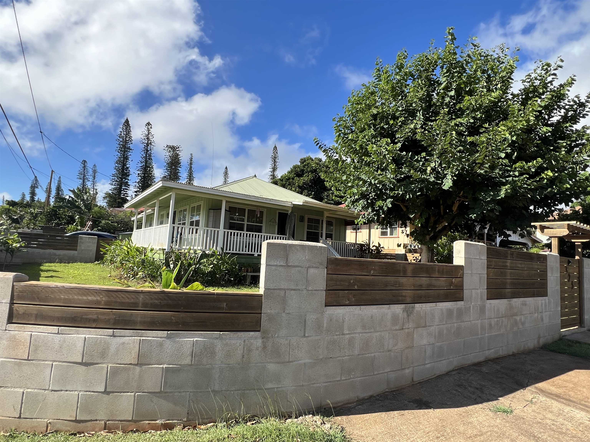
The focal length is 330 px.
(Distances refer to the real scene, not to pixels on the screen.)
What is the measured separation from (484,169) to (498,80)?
2.70 meters

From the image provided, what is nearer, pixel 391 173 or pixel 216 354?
pixel 216 354

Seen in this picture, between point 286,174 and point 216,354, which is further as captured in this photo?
point 286,174

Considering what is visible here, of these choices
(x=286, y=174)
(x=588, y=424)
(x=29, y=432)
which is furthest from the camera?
(x=286, y=174)

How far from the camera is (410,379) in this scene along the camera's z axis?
14.5 feet

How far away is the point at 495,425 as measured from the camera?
3572mm

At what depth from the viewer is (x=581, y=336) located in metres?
7.78

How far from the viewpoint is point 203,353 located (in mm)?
3277

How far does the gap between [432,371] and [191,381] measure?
11.0 feet

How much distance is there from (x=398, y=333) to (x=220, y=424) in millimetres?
2426

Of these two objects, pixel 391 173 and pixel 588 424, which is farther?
pixel 391 173

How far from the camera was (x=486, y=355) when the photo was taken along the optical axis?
5.54 metres

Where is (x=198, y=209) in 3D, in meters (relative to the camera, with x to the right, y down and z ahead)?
(-4.56, -0.52, 15.55)

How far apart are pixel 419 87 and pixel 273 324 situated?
830 centimetres

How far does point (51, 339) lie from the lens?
309cm

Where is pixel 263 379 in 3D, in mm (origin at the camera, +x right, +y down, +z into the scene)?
(-329, 1663, 3455)

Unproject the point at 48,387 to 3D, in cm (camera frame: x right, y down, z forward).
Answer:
(-229, 155, 306)

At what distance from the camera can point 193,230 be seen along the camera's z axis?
12.0 meters

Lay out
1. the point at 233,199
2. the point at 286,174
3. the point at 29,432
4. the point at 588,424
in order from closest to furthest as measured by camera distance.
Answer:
the point at 29,432
the point at 588,424
the point at 233,199
the point at 286,174

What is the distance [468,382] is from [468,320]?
3.21 feet

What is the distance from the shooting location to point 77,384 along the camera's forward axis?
308 cm

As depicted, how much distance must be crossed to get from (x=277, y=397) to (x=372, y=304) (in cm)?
157

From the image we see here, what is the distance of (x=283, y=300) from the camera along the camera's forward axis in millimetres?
3592
